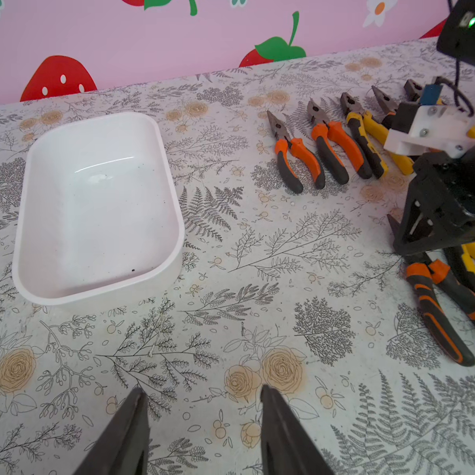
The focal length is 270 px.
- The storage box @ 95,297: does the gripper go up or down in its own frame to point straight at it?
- down
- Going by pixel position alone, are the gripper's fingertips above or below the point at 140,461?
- above
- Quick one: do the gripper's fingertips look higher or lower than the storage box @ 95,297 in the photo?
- lower
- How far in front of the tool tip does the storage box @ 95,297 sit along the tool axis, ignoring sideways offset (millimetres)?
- 120 mm
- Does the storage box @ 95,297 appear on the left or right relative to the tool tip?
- left
